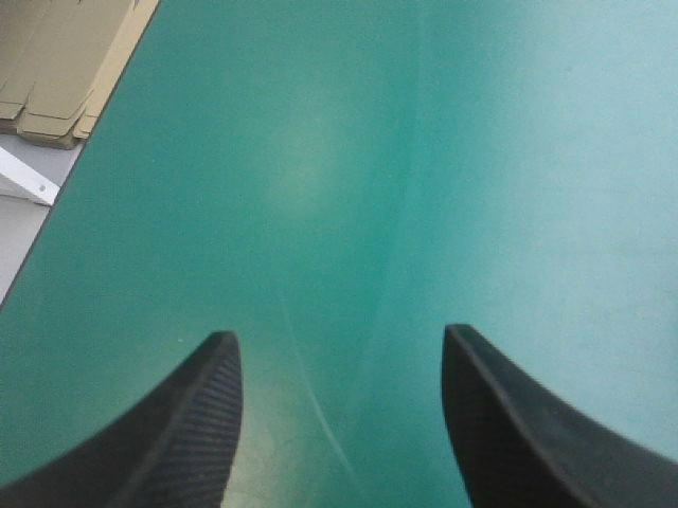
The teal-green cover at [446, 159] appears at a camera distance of 26.6 cm.
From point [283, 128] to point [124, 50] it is 148.4 cm.
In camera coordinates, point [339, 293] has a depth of 24.7 cm.
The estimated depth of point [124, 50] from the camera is 156.7 cm.
